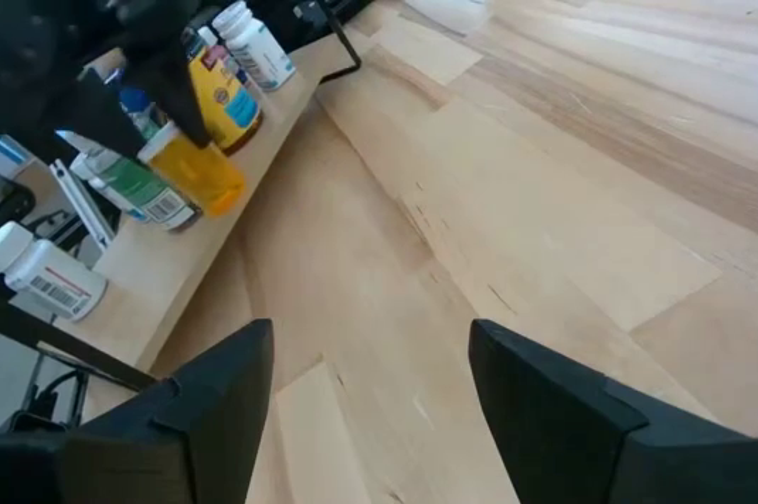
Which way must the camera pan, left or right, for the white bottle at (43, 273) to arrive at the middle of the frame?
Answer: left
If I draw an arrow from the gripper to the white bottle at (43, 273), does it point left or right?
Answer: left
